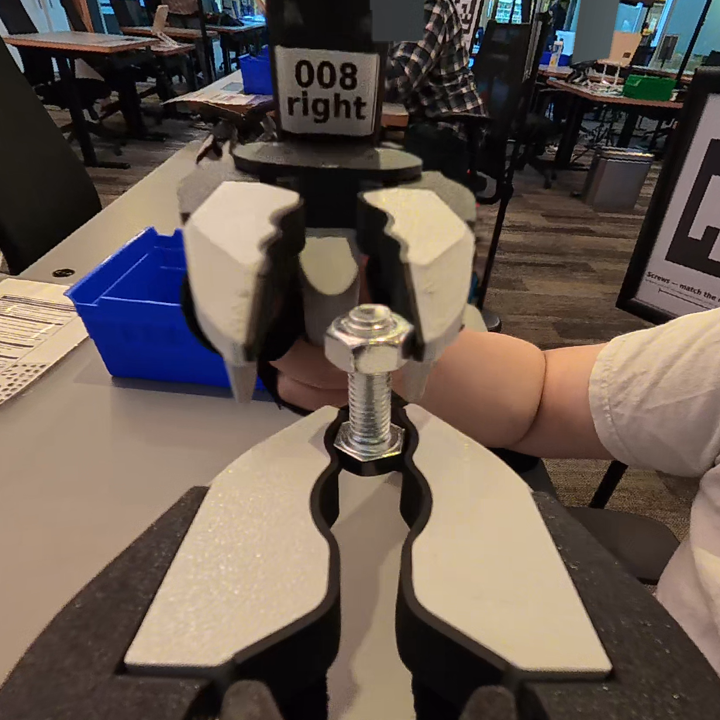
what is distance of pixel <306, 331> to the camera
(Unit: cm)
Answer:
20.6
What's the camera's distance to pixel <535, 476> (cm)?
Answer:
45.1
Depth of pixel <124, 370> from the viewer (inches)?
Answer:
21.4
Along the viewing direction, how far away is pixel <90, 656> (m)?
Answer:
0.059
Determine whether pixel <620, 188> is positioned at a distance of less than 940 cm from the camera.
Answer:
Yes
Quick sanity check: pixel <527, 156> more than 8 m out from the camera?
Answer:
No
